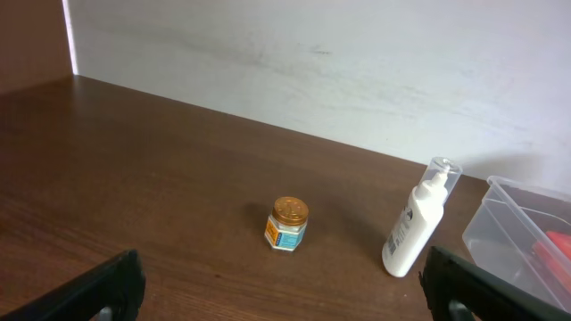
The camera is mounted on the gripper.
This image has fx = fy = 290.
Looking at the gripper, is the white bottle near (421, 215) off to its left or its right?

right

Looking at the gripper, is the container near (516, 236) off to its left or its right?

right

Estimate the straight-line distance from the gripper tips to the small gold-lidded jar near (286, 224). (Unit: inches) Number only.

8.3

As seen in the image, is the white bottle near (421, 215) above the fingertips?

yes

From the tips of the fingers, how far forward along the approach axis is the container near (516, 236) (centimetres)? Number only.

17.2

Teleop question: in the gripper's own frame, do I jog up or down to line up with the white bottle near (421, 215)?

down

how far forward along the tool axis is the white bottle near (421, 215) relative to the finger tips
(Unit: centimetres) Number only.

15.9

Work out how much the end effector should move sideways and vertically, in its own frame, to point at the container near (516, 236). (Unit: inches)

right by 9.7, down by 5.4

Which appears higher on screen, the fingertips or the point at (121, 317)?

the fingertips

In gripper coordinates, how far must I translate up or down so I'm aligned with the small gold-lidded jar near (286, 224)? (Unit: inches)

down by 4.7

